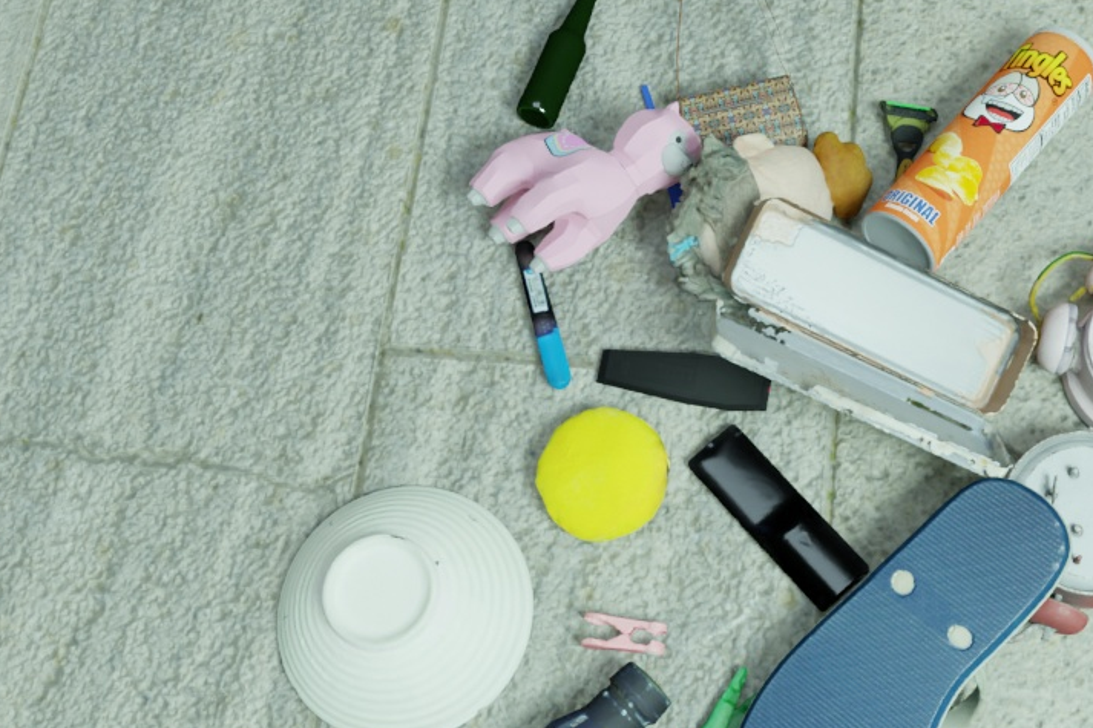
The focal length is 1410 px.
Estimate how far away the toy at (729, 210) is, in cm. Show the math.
Edges: (720, 139), (720, 305)
Physical span across the line of sight ~ 11.9 cm
Span in the image = 305 - 139 = 166 px
Distance from the camera = focal length * physical span / span in the image = 1410 * 11.9 / 166 = 101.1 cm
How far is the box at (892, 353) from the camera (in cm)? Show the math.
Edges: (725, 265), (1005, 401)
Physical span across the line of sight ~ 20.4 cm
Span in the image = sqrt((1005 - 725)**2 + (401 - 265)**2) = 311 px
Distance from the camera = focal length * physical span / span in the image = 1410 * 20.4 / 311 = 92.5 cm
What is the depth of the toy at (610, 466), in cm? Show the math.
Edges: (600, 406), (600, 542)
Physical span across the line of sight ~ 9.4 cm
Span in the image = 542 - 406 = 136 px
Distance from the camera = focal length * physical span / span in the image = 1410 * 9.4 / 136 = 97.5 cm
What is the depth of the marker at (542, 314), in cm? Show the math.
Edges: (523, 239), (560, 389)
Physical span across the line of sight ~ 11.2 cm
Span in the image = sqrt((560 - 523)**2 + (389 - 239)**2) = 154 px
Distance from the camera = focal length * physical span / span in the image = 1410 * 11.2 / 154 = 102.5 cm
